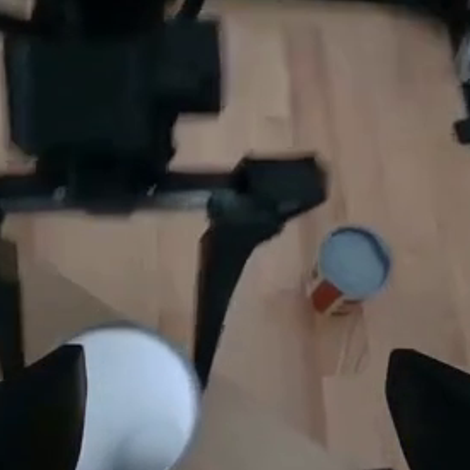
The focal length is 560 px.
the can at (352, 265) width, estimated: 5.9 cm
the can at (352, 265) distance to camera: 46.4 cm
